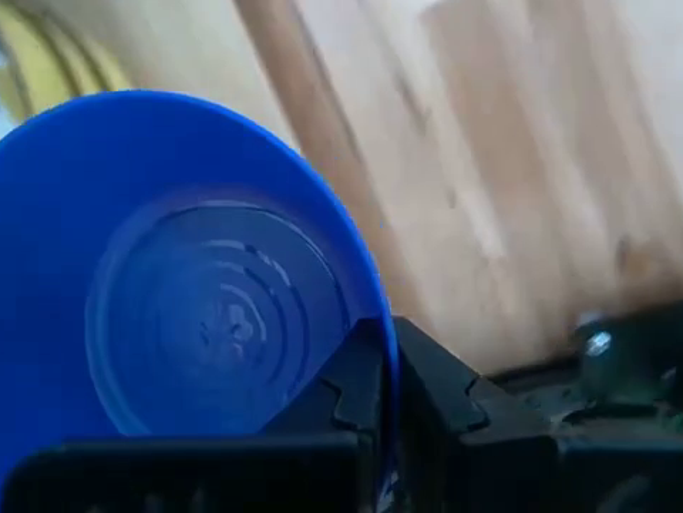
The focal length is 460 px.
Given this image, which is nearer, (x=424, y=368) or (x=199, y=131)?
(x=424, y=368)

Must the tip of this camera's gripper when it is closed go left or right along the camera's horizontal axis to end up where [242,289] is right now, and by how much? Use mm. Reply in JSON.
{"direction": "left", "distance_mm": 39}

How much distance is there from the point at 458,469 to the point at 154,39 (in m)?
0.237

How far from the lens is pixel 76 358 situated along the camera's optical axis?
0.132m

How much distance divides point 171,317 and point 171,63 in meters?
0.148

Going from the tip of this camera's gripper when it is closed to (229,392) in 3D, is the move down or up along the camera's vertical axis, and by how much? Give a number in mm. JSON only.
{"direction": "down", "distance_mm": 20}

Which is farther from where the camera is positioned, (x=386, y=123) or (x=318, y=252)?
(x=386, y=123)

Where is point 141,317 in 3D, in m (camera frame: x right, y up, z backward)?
(-0.058, -0.018, -0.133)

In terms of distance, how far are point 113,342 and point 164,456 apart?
0.375ft

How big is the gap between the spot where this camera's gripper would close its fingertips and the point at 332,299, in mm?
23

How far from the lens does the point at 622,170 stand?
229 mm

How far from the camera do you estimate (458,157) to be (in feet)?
0.808

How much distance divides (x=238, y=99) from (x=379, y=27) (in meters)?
0.083

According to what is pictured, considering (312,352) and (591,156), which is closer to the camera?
(312,352)

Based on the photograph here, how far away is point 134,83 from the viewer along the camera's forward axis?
0.758 feet

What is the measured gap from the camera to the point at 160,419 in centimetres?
13.4

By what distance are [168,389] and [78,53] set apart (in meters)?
0.186

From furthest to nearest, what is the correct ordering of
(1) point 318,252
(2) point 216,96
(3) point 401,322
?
(2) point 216,96 → (1) point 318,252 → (3) point 401,322

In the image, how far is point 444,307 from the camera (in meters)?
0.270

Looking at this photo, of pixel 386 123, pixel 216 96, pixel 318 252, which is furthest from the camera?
pixel 386 123

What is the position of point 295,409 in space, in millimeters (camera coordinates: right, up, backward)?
(-6, -21, -63)

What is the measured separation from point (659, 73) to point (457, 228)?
0.118m

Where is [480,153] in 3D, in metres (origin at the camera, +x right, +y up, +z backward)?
(0.073, 0.055, -0.243)

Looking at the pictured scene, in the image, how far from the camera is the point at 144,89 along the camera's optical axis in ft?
0.752

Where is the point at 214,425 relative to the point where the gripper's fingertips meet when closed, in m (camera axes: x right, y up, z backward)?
(-0.048, -0.030, -0.024)

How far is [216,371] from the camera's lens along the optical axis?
0.133m

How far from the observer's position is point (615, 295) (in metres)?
0.245
